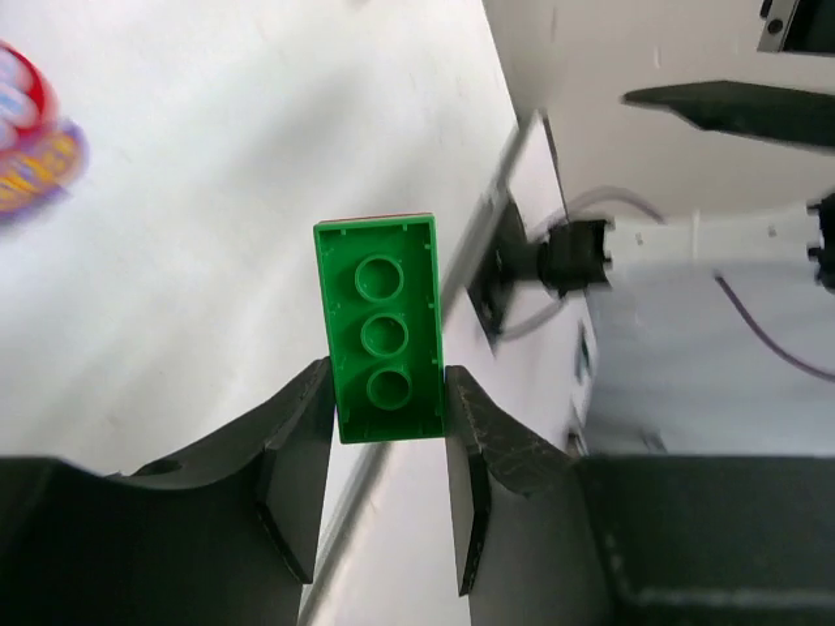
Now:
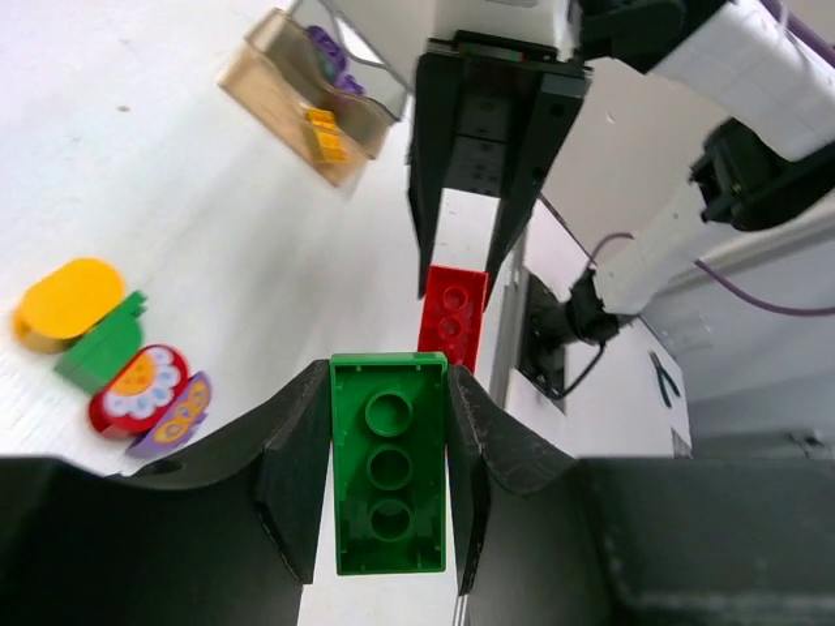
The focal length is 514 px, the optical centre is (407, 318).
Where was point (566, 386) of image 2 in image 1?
[504, 327]
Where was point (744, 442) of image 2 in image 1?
[605, 431]
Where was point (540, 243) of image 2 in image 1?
[528, 169]
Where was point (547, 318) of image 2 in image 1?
[514, 251]
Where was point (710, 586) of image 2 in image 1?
on the gripper
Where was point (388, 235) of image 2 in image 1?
[386, 78]
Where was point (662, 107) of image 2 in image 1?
[716, 70]
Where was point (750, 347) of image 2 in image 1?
[666, 352]
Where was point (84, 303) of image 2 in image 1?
out of view
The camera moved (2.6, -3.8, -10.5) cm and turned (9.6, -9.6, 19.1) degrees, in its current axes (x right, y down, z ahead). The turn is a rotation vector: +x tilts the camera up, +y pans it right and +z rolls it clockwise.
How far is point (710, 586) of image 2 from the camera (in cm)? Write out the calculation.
Match in image 1: it moves with the camera, so can't triangulate
Depth ≈ 2.9 cm
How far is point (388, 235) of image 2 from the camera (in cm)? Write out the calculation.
Match in image 1: (386, 78)
Lens distortion: small
With the camera's turn undone = (386, 78) rotated by (-9.6, 9.6, -19.1) degrees = (411, 180)
Parallax in y = 180 − 235 = -55 px
Pixels from centre = 180 − 318 = -138 px
Depth = (focal length × move down − pixels from centre × move ahead) ÷ parallax = (514 × (-3.8) − (-138) × (-10.5)) ÷ (-55) = (-1953.2 − 1449) ÷ (-55) = -3402.2 ÷ (-55) = 61.9 cm
